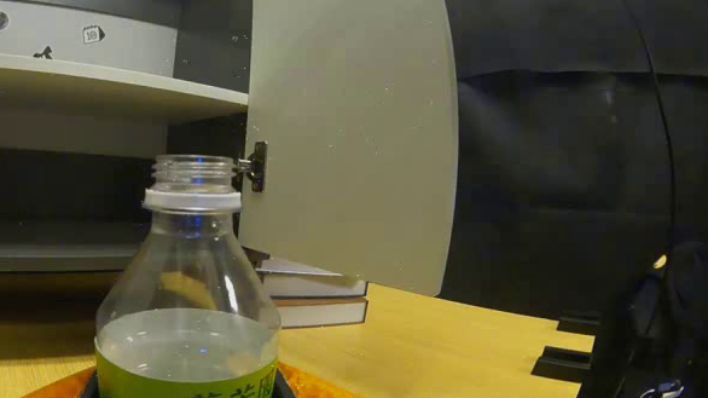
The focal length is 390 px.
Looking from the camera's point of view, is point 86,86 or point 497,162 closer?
point 86,86

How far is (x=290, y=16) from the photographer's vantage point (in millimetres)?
395

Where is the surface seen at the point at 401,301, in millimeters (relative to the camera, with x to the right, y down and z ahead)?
(99, 208, 695)

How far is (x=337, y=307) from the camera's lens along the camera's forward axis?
1.763 ft

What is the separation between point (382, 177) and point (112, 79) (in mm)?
263

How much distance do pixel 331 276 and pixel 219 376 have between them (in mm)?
472

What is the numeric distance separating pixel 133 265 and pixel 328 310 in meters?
0.457

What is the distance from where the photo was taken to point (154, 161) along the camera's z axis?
573 millimetres

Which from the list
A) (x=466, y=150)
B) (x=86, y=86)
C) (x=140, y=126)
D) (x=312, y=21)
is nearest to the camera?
(x=86, y=86)

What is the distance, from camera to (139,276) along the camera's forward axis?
96 millimetres

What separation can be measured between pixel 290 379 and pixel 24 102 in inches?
18.80

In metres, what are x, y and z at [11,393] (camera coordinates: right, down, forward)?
(-0.273, 0.208, 0.197)

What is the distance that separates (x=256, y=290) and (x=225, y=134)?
0.402 metres

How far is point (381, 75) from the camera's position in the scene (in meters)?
0.327

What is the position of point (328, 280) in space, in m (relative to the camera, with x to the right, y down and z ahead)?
(-0.033, 0.132, 0.554)

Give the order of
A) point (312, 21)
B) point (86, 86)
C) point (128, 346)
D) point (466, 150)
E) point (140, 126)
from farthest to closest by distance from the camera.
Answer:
point (466, 150) > point (140, 126) > point (312, 21) > point (86, 86) > point (128, 346)

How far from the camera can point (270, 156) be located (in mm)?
412

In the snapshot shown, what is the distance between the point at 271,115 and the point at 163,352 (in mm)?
363

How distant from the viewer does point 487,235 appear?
1218 mm

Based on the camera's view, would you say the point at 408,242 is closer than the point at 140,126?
Yes

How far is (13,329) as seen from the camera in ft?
0.975

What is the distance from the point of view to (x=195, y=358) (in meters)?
0.089

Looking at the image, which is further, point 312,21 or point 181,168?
point 312,21
